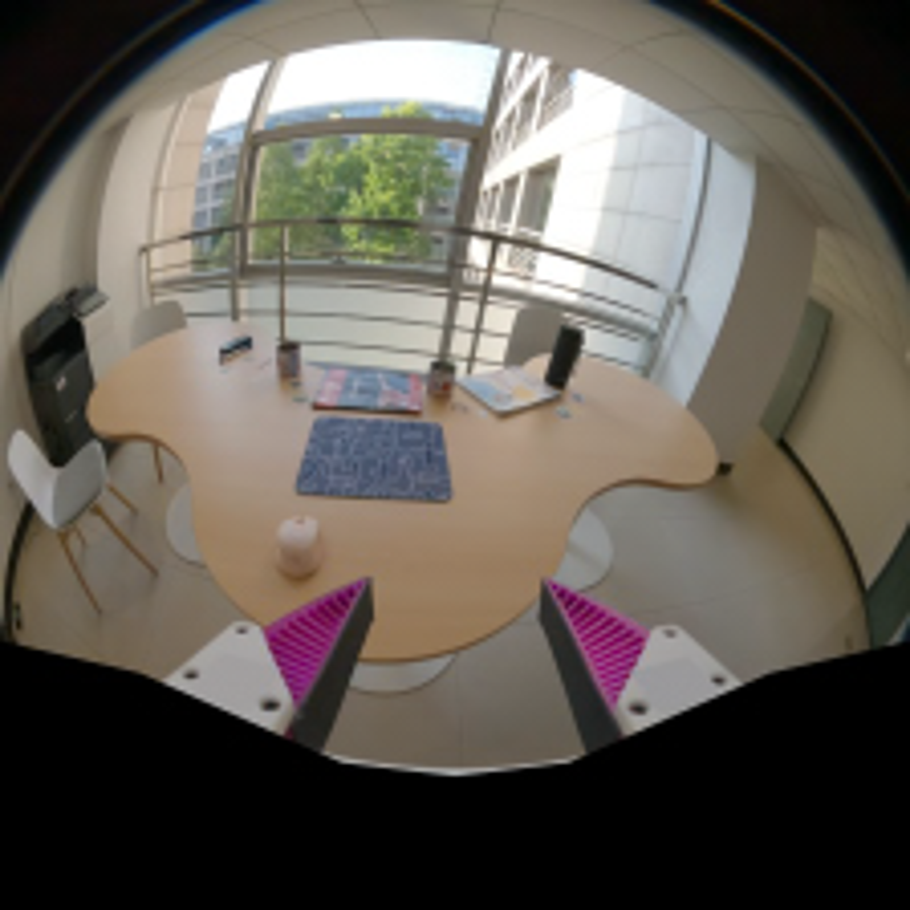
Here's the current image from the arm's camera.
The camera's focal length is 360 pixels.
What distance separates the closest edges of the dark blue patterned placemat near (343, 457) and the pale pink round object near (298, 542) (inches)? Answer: 3.3
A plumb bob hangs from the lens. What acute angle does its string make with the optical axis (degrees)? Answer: 51
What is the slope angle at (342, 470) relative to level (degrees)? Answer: 1
